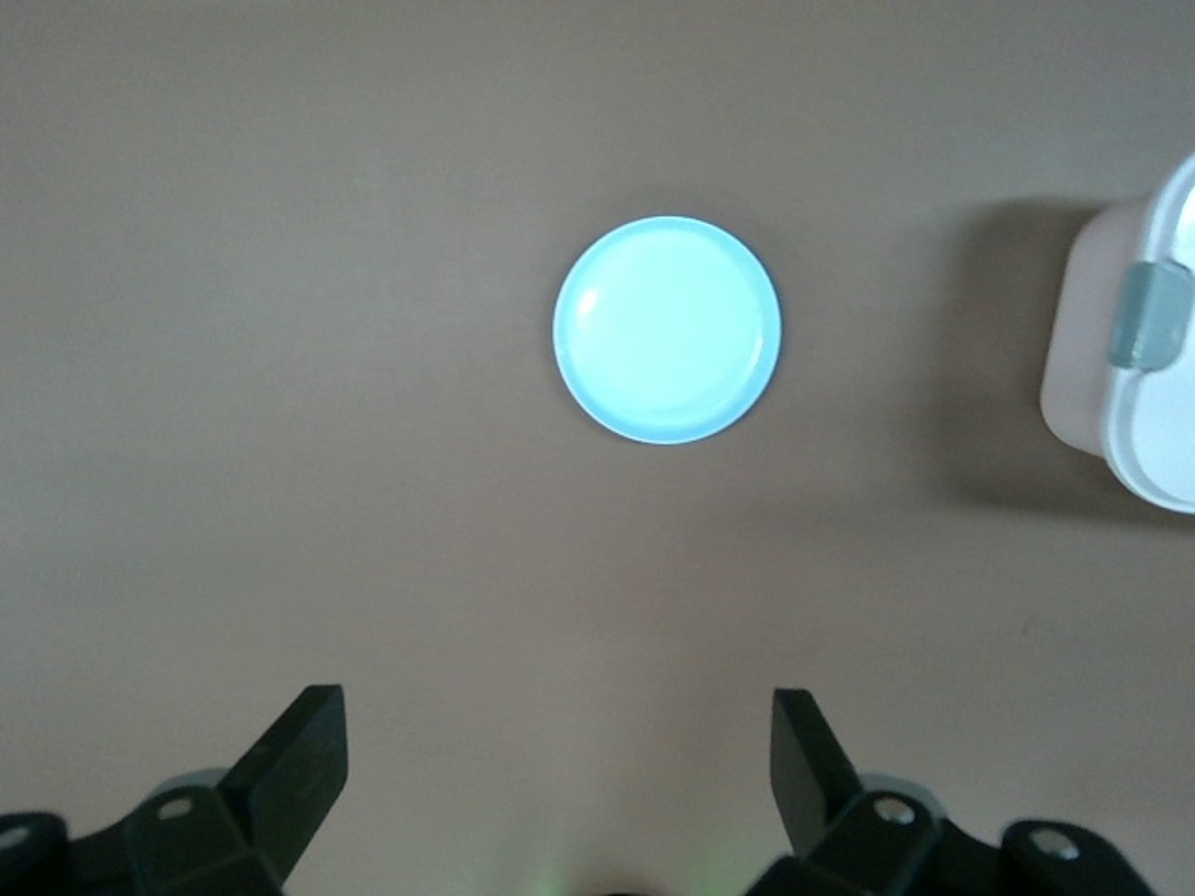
- width across the blue plate: 19cm
- farthest of the white lidded box and the blue plate: the blue plate
- d(the white lidded box at x=1141, y=364, the blue plate at x=669, y=329): 33cm
